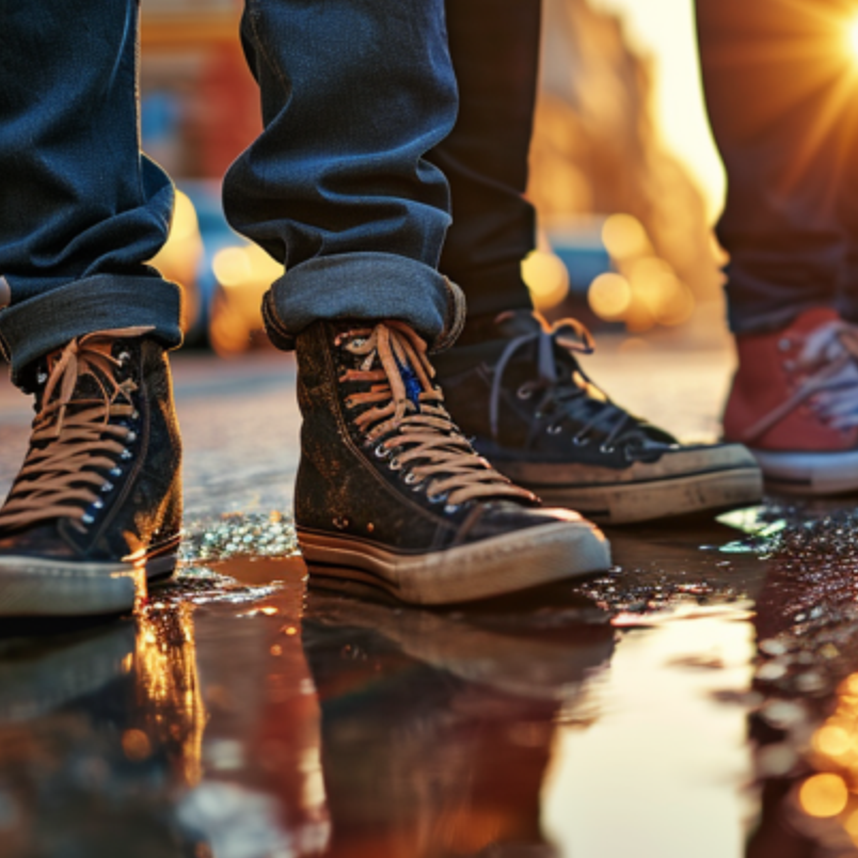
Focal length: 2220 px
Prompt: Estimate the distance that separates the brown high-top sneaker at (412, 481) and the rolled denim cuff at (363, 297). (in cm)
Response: 12.5 centimeters

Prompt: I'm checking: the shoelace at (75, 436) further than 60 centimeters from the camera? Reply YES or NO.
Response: YES

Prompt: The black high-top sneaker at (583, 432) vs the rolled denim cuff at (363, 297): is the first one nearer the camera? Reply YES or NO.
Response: NO

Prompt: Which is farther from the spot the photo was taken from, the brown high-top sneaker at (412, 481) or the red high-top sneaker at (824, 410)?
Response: the red high-top sneaker

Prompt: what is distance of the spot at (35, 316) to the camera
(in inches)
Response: 56.1 inches

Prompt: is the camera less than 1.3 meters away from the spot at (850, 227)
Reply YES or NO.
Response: NO

